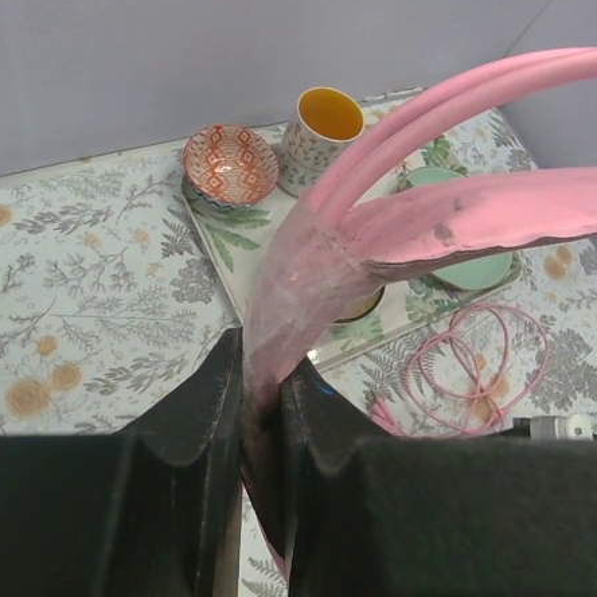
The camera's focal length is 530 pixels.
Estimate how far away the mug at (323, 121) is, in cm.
64.9
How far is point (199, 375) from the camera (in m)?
0.107
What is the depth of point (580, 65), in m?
0.107
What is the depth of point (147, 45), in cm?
56.2
